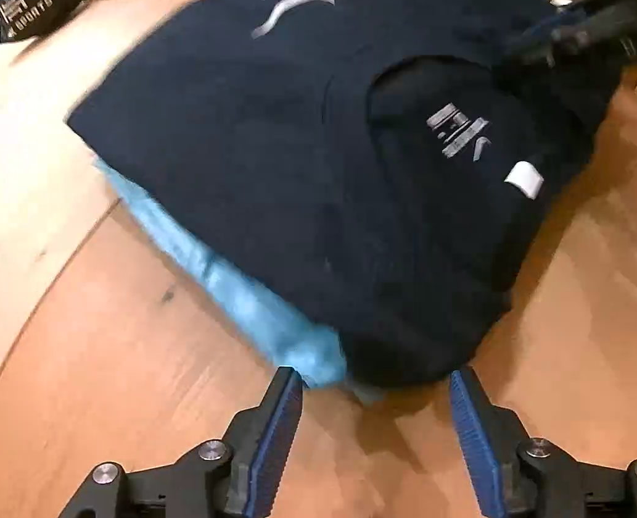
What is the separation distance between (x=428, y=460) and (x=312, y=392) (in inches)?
2.19

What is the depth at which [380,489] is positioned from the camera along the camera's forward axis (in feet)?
0.424

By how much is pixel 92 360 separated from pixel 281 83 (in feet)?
0.578

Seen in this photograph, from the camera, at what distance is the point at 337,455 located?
5.48 inches

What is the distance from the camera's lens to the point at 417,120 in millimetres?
150

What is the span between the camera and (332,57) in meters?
0.175

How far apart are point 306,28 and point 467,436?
0.710 feet

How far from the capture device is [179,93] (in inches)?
7.13

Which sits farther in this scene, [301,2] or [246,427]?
[301,2]

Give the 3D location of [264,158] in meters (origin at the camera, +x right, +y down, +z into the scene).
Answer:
(-0.023, -0.041, 0.152)

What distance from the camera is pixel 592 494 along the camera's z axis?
2.02 inches

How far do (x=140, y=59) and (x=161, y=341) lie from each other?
179mm

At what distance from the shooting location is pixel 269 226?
139mm

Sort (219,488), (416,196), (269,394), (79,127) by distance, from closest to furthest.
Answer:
(219,488)
(269,394)
(416,196)
(79,127)

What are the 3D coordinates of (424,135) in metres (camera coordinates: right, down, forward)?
(0.043, -0.052, 0.148)

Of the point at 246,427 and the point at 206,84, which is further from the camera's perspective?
the point at 206,84

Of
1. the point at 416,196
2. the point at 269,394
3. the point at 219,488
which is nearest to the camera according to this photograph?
the point at 219,488

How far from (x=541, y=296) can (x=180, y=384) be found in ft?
0.572

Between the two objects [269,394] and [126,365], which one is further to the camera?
[126,365]

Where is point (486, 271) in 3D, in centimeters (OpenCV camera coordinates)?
(6.3, 0.5, 13.3)

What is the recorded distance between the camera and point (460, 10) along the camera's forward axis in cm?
18.5

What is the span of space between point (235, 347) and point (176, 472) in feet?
0.339

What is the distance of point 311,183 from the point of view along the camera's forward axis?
14.3 cm
